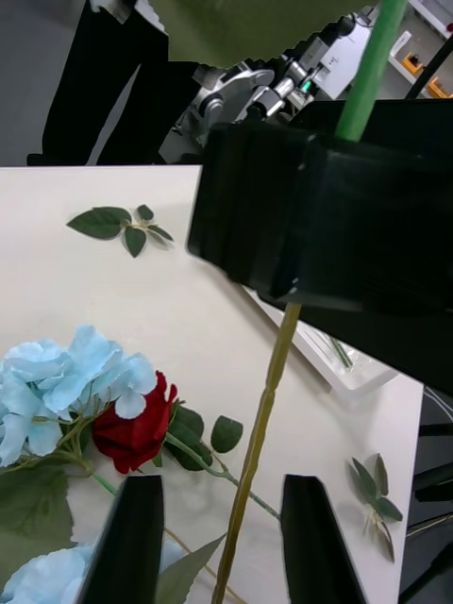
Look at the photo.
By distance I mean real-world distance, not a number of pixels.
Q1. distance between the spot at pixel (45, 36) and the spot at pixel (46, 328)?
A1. 2.969 m

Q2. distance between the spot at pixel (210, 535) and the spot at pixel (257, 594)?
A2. 0.068 m

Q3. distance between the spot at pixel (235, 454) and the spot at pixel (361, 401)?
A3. 0.330 m

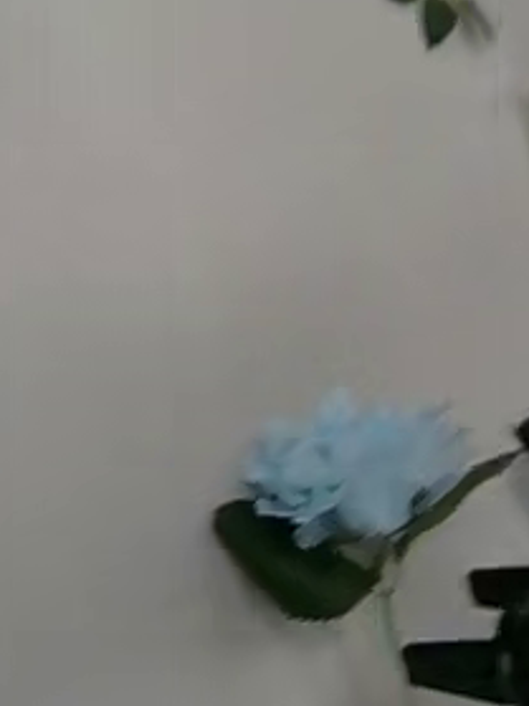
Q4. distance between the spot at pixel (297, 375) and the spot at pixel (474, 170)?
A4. 0.289 m

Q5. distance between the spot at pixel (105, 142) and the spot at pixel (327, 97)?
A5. 0.210 m

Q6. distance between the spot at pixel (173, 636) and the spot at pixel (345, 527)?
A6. 0.110 m

